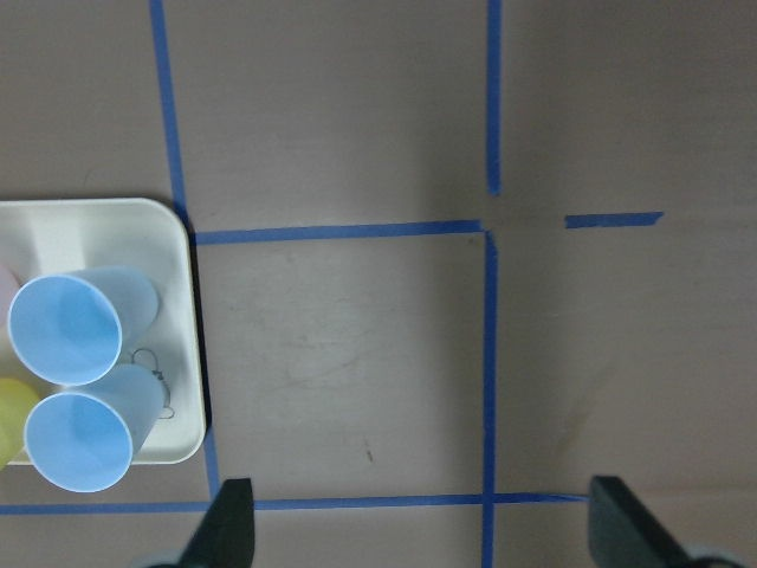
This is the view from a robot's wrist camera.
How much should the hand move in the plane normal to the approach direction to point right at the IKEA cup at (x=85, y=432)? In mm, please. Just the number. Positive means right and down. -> (-242, 83)
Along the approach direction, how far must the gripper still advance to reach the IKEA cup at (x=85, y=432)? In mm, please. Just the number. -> 257
